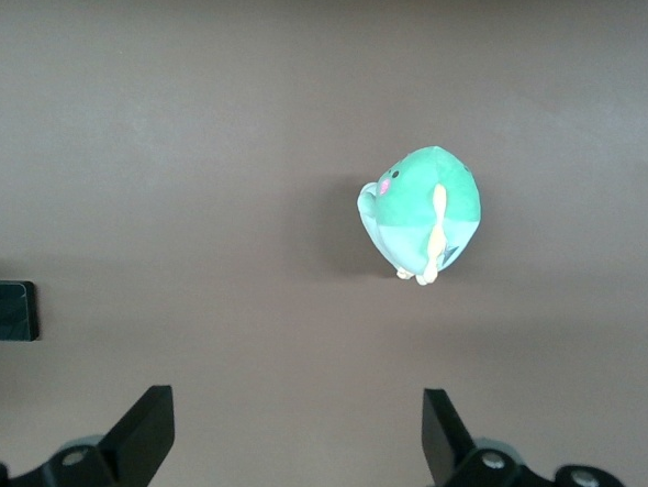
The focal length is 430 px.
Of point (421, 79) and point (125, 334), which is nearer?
point (421, 79)

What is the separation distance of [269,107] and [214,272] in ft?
0.768

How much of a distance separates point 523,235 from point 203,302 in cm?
44.7

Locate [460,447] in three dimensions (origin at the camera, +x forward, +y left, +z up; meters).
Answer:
(0.113, -0.037, -0.055)

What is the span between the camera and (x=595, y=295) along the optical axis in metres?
0.572

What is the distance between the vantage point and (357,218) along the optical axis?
0.571 meters

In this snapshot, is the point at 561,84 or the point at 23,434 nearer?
the point at 561,84

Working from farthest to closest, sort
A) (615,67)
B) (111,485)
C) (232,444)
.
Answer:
1. (232,444)
2. (615,67)
3. (111,485)

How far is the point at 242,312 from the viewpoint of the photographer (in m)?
0.595

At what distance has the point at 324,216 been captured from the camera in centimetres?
57.3

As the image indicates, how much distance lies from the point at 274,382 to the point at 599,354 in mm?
457

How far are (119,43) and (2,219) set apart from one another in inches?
11.47

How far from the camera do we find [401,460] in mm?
613

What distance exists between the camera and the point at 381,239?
17.49 inches

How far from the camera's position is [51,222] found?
0.588m

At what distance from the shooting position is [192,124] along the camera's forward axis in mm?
564

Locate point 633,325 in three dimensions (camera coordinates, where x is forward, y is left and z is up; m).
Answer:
(0.575, -0.427, -0.114)

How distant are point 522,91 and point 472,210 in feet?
0.810

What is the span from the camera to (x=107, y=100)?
564 mm

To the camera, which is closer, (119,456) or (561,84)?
(119,456)

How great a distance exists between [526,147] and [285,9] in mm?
361

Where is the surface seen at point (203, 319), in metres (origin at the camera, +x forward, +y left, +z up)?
(0.598, 0.169, -0.106)

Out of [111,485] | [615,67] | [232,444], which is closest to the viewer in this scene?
[111,485]
